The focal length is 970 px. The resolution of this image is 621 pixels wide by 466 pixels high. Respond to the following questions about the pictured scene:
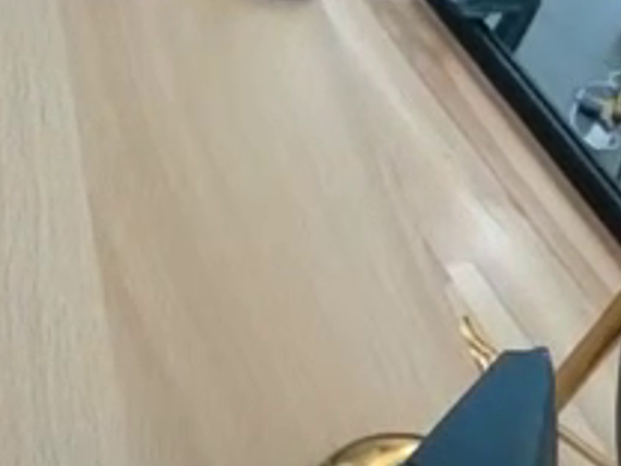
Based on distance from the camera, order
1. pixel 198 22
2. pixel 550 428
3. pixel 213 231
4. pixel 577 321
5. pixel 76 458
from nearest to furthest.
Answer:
pixel 550 428, pixel 76 458, pixel 213 231, pixel 198 22, pixel 577 321

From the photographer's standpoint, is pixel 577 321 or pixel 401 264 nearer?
pixel 401 264

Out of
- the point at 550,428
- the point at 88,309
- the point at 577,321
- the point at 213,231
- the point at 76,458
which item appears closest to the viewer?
the point at 550,428

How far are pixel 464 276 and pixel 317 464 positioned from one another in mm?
325

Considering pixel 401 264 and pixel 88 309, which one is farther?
pixel 401 264

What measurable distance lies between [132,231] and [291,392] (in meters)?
0.07

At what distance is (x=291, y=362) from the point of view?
0.27m

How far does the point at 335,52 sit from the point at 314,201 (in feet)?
0.31

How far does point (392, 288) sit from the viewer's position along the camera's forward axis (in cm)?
30.5

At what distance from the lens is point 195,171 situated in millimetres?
312

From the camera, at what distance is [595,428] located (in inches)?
19.86

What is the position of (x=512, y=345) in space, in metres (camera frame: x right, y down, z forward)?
(0.113, 0.062, 0.530)

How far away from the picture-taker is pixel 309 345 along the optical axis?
10.87 inches

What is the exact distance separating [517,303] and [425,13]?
12.24 inches

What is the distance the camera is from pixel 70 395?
0.791 feet

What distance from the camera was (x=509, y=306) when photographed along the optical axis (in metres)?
0.55

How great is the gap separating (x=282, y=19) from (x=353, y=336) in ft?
0.53

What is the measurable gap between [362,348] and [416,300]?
30mm

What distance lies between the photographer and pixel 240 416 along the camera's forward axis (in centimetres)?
25.2

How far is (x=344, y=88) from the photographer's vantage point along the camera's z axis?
0.38 metres

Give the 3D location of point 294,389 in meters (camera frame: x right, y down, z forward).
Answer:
(-0.003, 0.042, 0.263)

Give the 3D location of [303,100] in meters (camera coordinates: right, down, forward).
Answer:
(-0.001, -0.049, 0.359)
